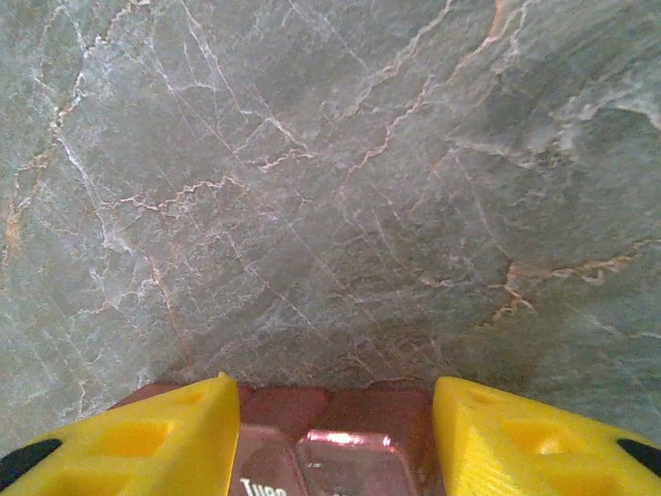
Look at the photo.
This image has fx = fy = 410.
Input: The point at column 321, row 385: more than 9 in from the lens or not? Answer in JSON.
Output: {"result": false}
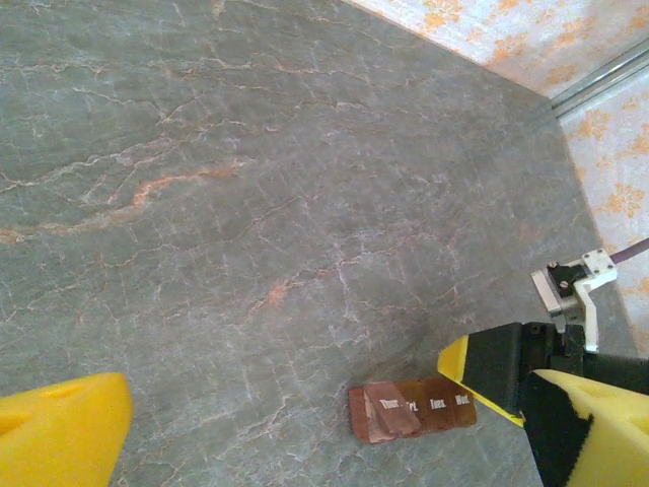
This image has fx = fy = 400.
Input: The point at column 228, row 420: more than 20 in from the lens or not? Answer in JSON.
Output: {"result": false}
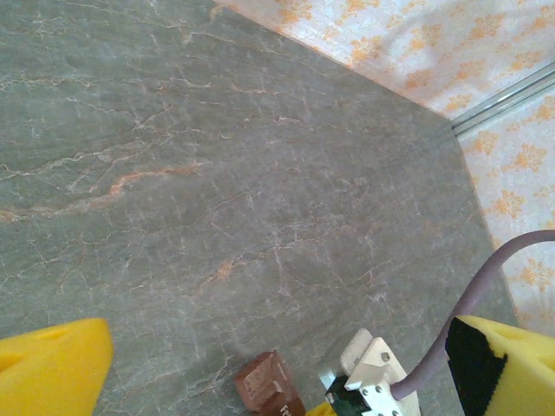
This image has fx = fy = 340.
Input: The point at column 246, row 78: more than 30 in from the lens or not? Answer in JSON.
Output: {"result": false}
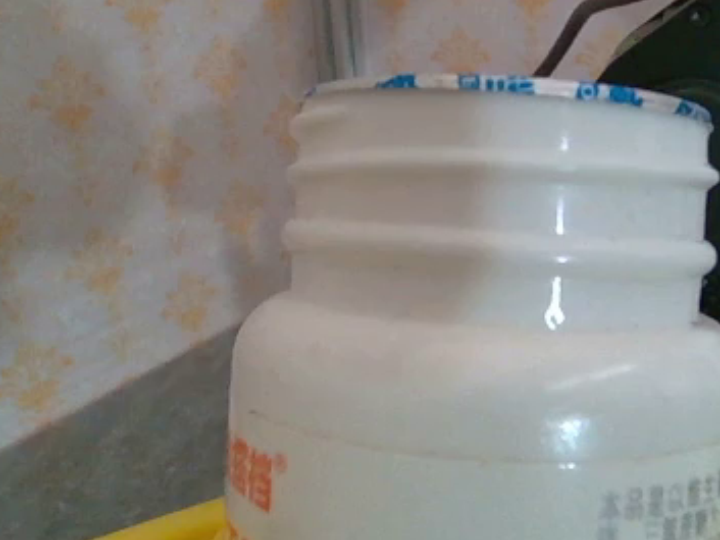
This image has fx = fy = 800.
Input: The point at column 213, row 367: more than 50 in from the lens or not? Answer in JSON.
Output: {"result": false}
